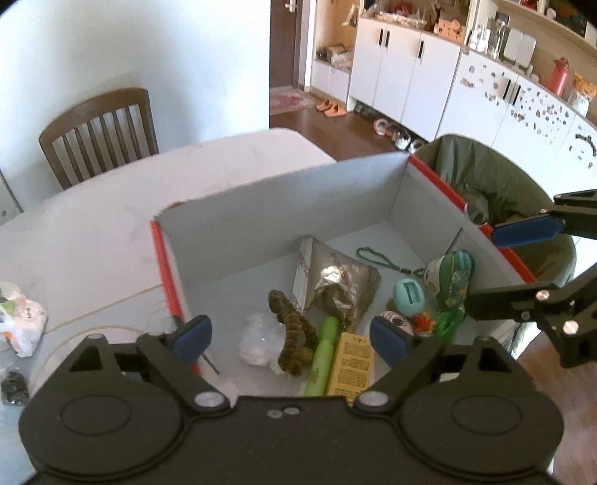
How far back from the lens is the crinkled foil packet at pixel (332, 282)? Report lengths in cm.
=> Maybe 24.9 centimeters.
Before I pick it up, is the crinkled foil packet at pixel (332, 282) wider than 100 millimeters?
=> no
